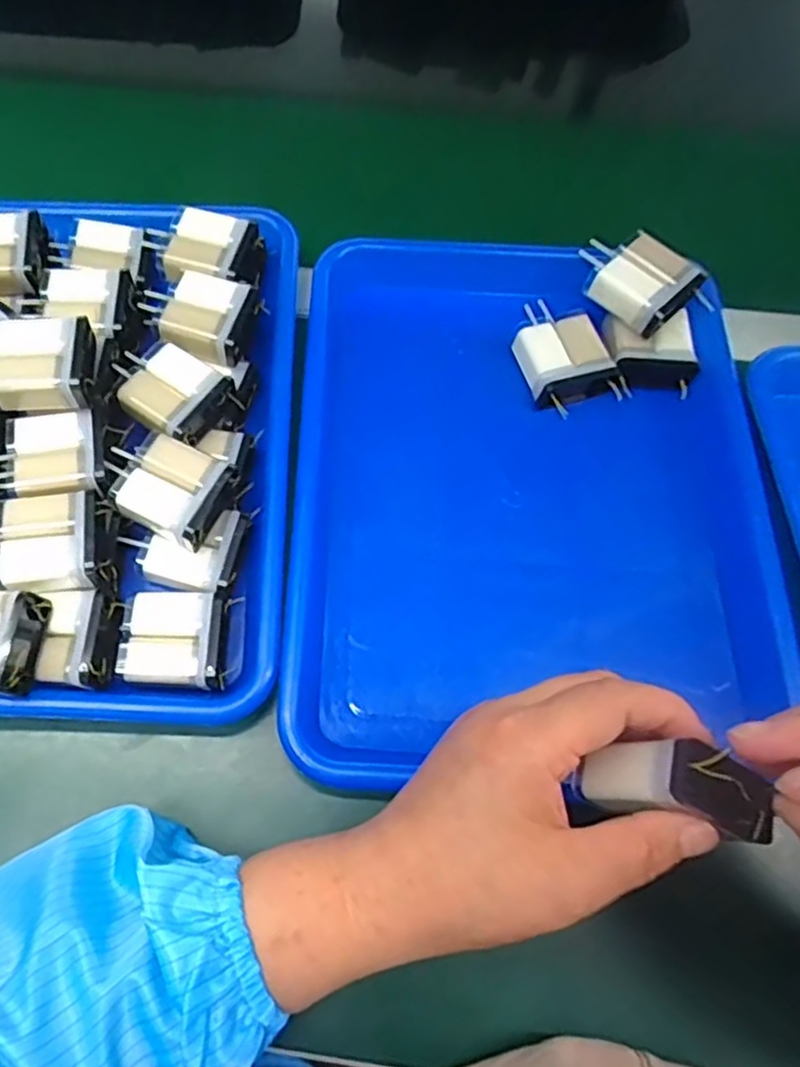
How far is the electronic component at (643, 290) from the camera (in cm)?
40.9
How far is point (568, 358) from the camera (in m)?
0.41
